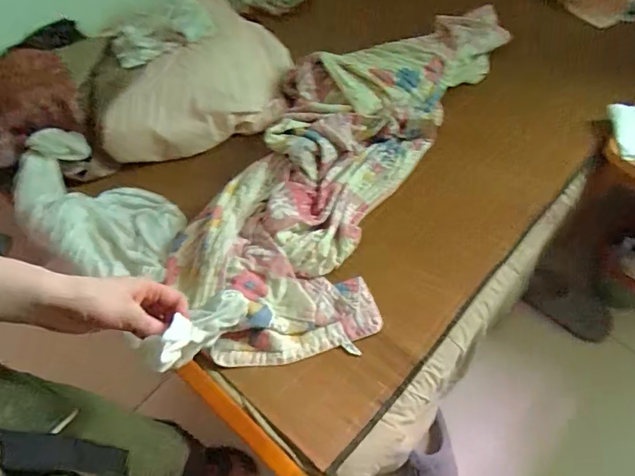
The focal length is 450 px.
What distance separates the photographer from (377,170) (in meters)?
1.042

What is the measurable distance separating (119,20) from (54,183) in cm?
44.4

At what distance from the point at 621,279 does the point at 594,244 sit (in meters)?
0.115

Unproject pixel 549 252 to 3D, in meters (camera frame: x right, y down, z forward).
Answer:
(0.652, 0.039, 1.182)

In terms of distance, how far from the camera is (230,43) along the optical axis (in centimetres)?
109.8

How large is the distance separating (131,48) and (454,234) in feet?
2.747

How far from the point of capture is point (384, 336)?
841mm

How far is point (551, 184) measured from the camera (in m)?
0.936

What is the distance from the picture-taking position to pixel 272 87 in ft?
3.691

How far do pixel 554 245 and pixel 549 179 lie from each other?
304 mm

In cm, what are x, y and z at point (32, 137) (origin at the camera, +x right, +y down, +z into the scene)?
(-59.5, -21.6, 106.6)

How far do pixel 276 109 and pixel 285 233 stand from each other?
0.357 m

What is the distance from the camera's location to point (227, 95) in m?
1.105

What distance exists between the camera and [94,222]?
103.8 cm

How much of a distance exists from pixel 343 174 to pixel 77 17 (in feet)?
2.430

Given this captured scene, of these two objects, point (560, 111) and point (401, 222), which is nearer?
point (401, 222)

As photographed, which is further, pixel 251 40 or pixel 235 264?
pixel 251 40

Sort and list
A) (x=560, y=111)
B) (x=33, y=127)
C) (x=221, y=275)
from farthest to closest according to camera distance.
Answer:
(x=560, y=111) → (x=33, y=127) → (x=221, y=275)

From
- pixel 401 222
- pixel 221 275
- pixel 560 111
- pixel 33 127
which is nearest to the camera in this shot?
pixel 221 275

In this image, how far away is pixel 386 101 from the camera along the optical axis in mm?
1045

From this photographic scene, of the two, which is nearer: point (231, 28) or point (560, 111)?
point (231, 28)

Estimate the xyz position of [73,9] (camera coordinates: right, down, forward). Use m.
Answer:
(-0.551, -0.529, 1.141)

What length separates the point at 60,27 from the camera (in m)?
1.151
